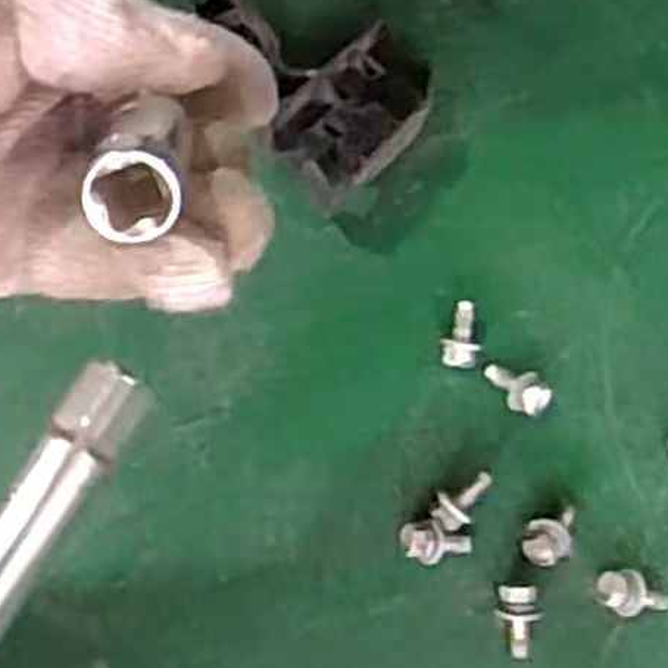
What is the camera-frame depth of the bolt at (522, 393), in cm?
47.9
